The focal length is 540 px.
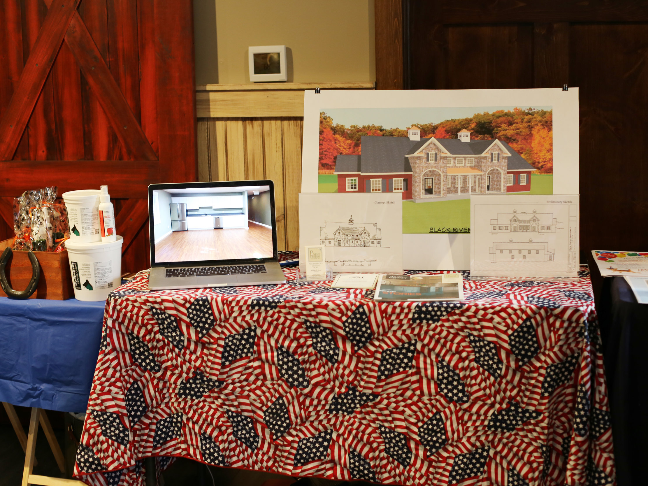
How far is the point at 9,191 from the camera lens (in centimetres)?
232

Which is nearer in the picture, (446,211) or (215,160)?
(446,211)

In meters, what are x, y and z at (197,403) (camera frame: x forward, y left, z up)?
(1.61, 0.38, -0.48)

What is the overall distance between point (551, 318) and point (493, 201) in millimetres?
456

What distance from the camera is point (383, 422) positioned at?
152 centimetres

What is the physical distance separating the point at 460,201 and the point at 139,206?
1.30 m

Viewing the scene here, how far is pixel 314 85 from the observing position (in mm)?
2110

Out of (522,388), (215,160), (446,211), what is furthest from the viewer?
(215,160)

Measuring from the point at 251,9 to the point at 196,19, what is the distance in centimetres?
23

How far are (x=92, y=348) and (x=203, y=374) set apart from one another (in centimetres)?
43

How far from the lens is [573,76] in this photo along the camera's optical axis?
2041mm

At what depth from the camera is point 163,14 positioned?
209cm

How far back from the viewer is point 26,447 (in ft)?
7.38

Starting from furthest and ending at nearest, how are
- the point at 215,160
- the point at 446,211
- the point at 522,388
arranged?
the point at 215,160
the point at 446,211
the point at 522,388

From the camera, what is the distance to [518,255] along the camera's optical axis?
1.70 meters

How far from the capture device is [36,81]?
2.23 m

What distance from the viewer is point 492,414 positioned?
146cm

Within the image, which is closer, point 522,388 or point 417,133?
point 522,388

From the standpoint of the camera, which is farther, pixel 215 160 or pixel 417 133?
pixel 215 160

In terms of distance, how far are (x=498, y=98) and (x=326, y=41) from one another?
720mm

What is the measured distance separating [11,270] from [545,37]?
6.90 feet

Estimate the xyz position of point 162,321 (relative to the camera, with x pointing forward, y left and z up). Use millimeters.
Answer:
(1593, 479, -231)

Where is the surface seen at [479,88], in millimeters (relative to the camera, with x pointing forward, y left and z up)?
(2031, -589, 586)
